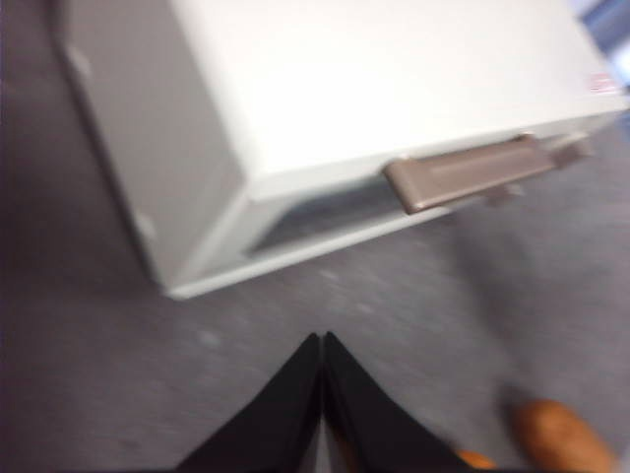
Operator: What margin of depth does the spot at pixel column 510, row 448 have over the spot at pixel column 345, row 398?
Robot: 34.6 cm
Operator: Let me check the distance from the spot at pixel column 510, row 448 to the spot at pixel column 411, row 308.
Robot: 16.0 cm
Operator: Determine whether the spot at pixel column 411, row 308 is positioned at a distance of less than 87 cm from the camera. (Y/N)
Robot: Y
Operator: Guess how far the spot at pixel column 607, row 234 is from the lens.
Robot: 68.7 cm
Operator: Say how far the spot at pixel column 528, row 123 is from the spot at pixel column 345, row 398.
Robot: 23.8 cm
Operator: Has the spot at pixel column 528, row 123 got more than 20 cm of space between it and the camera? (Y/N)
Robot: Y
Operator: What distance is the spot at pixel column 152, row 19 from the camera at?
Robot: 18.6 cm
